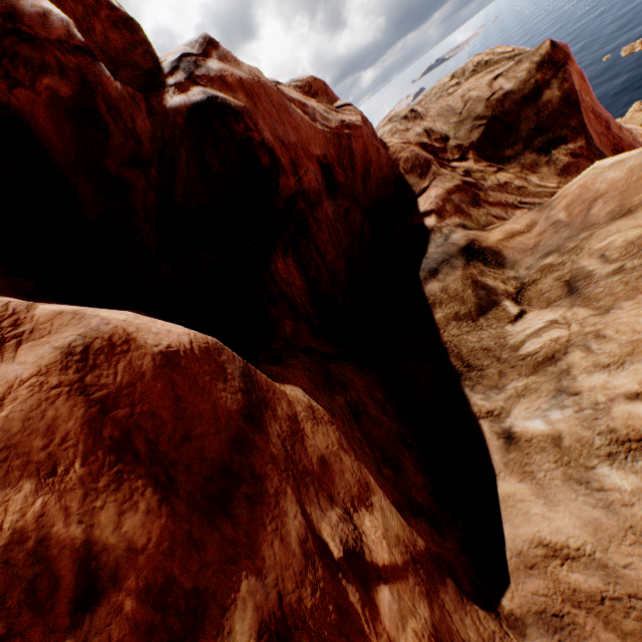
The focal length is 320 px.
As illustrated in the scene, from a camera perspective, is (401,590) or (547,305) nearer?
(401,590)

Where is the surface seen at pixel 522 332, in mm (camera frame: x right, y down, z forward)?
(3400, 195, 5426)

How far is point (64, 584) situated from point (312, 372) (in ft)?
10.8

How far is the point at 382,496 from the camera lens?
3623 millimetres

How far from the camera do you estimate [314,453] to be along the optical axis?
10.9ft

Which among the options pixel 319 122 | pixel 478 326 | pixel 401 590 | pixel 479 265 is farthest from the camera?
pixel 319 122

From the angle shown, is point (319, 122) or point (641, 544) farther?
point (319, 122)

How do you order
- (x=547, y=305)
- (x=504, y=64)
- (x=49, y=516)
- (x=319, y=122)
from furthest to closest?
(x=504, y=64)
(x=319, y=122)
(x=547, y=305)
(x=49, y=516)

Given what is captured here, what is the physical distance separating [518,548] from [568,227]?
5440 mm

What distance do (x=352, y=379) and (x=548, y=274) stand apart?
156 inches

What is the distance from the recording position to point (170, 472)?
7.43 feet

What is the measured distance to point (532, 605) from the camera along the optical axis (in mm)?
3361

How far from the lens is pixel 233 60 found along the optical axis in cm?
706

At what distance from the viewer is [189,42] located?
7.03 metres

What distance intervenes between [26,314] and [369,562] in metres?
3.51

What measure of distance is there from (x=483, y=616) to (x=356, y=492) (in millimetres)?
1809

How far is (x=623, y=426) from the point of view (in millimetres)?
3393

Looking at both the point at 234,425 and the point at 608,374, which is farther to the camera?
the point at 608,374

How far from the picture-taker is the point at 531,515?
3.75 meters

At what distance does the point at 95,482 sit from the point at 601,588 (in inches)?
172

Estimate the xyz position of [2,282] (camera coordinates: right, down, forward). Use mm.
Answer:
(-2973, -360, 2996)

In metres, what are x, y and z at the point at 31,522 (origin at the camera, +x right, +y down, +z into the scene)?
(-1.56, 1.09, 1.73)

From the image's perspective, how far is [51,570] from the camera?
169 cm
